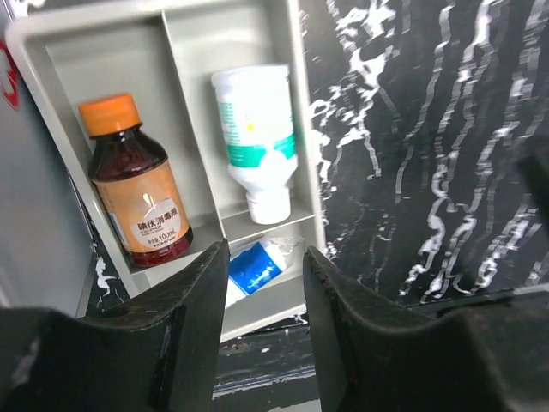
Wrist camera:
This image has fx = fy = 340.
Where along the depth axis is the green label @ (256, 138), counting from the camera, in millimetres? It's 195 mm away.
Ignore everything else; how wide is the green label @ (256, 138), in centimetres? That'd be about 4.2 cm.
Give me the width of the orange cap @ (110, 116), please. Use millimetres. Close to 18 mm.
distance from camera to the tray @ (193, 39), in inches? About 7.9 in.
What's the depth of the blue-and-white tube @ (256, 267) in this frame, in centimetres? 25.1 cm or so.
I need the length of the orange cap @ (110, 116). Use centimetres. Roughly 2.7 cm.
